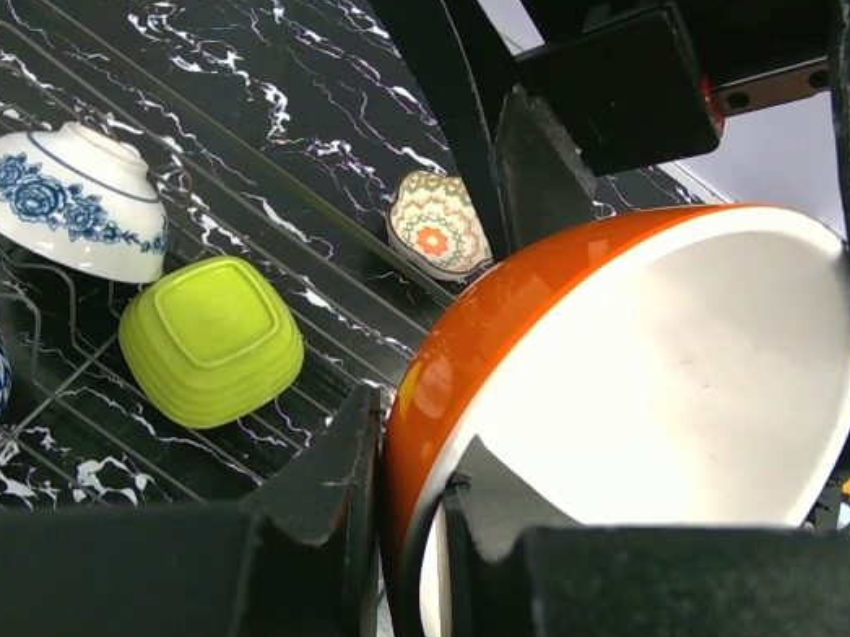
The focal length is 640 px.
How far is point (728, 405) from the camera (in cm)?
15.6
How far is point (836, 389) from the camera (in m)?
0.139
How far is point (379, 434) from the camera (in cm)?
13.4
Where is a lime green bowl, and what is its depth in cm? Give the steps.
Position in the image: (212, 340)
Opposite edges: (140, 385), (281, 300)
Span in pixels = sqrt((281 - 140)**2 + (385 - 300)**2) = 165 px
True span ~ 9.5 cm
Depth = focal length * true span / span in pixels = 640 * 9.5 / 165 = 36.8 cm
